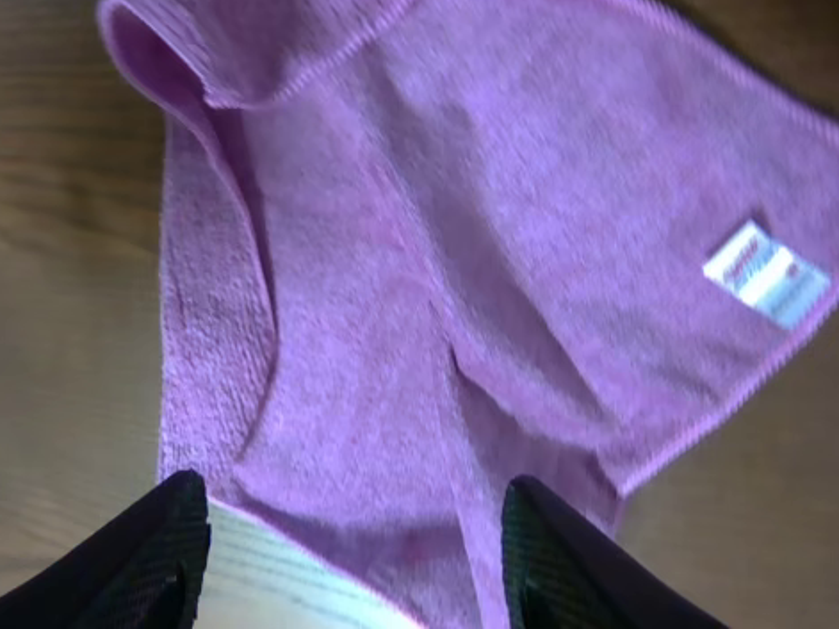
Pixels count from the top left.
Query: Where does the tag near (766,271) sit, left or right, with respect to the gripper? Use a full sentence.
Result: Relative to my fingers, the tag near (766,271) is on my right.
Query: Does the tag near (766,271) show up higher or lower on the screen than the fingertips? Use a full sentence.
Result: The tag near (766,271) is higher in the picture.
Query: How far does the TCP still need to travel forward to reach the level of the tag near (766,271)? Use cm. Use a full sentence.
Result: For the fingertips to be even with the tag near (766,271), the arm must advance 10.9 cm.
